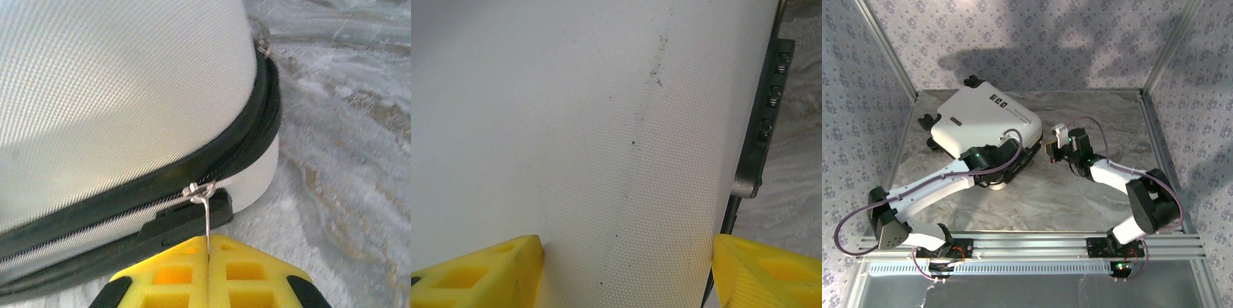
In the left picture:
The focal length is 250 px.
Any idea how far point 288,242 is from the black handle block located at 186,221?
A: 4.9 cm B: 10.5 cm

B

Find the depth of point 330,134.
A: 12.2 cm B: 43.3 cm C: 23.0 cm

C

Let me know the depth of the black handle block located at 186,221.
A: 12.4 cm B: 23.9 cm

A

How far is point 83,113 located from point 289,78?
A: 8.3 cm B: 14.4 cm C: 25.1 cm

C

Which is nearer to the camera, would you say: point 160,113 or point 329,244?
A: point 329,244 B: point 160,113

B

